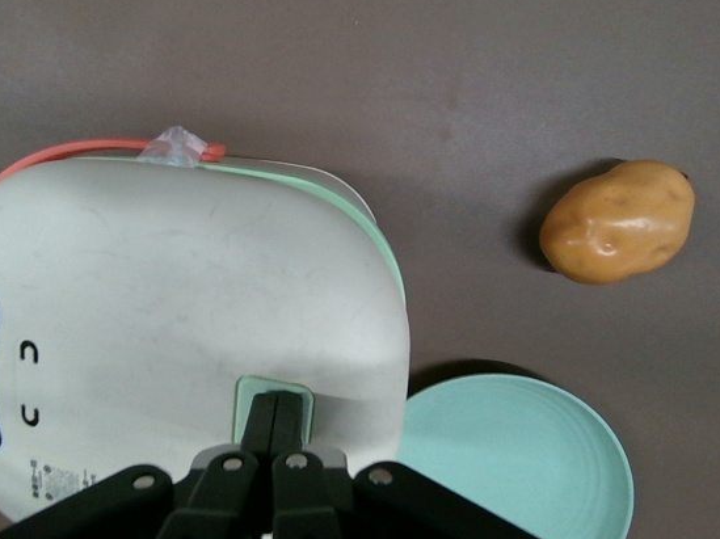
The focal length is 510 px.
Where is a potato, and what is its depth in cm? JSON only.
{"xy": [617, 219], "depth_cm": 29.2}
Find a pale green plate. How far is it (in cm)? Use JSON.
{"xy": [517, 458], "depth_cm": 37.5}
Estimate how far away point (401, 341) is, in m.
0.185
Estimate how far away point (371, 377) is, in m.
0.175
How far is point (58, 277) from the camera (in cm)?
18.4
